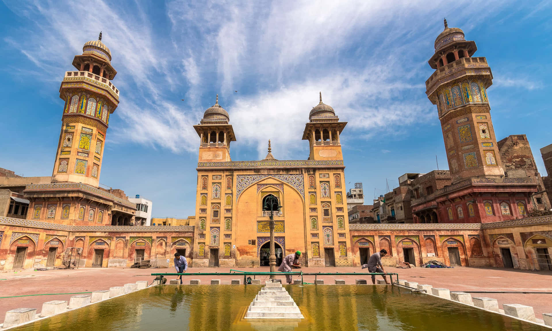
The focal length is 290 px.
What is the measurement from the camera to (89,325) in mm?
5121

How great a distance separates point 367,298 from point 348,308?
1436 millimetres

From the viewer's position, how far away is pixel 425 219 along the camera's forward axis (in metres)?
32.4

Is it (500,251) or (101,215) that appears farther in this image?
(101,215)

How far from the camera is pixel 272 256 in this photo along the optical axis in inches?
506

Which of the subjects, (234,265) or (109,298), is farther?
(234,265)

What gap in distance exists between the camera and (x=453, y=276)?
15.8 meters

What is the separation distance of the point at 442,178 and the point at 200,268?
27.3 meters

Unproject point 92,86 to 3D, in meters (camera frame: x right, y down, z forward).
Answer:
(-18.27, -7.86, 28.44)

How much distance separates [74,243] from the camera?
80.5 feet

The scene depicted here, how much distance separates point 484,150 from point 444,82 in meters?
7.89

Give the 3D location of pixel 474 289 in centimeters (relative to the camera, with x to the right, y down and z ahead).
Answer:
(743, 465, 1067)

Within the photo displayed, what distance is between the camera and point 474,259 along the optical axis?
76.7ft

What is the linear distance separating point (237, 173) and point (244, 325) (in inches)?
850

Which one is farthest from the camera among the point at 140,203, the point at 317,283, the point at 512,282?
the point at 140,203

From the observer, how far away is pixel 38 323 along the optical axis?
5.17 m

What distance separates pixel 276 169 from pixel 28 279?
18.3 metres

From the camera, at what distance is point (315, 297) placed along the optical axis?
7844mm

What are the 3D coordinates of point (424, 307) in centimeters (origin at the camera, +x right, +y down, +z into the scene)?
(346, 330, 664)

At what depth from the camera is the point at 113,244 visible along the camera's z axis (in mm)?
24844

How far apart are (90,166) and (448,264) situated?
33.2 meters

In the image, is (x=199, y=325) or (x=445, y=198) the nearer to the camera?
(x=199, y=325)

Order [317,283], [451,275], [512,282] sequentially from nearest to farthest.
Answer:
[317,283] → [512,282] → [451,275]
